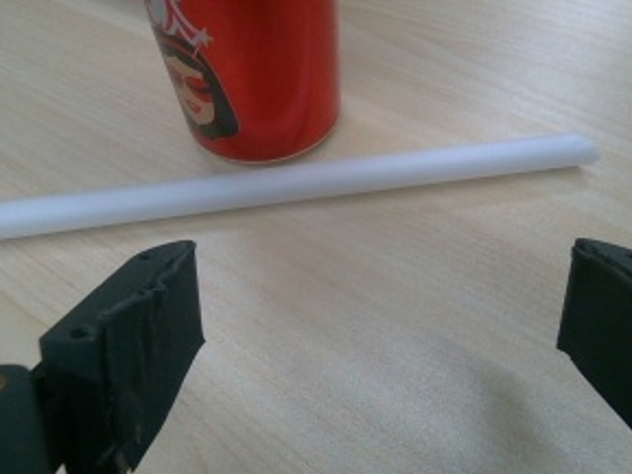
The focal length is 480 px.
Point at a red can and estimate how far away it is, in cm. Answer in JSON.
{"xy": [241, 18], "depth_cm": 12.3}
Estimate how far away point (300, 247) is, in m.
0.147
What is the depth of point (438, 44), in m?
0.206
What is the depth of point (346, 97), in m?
0.188
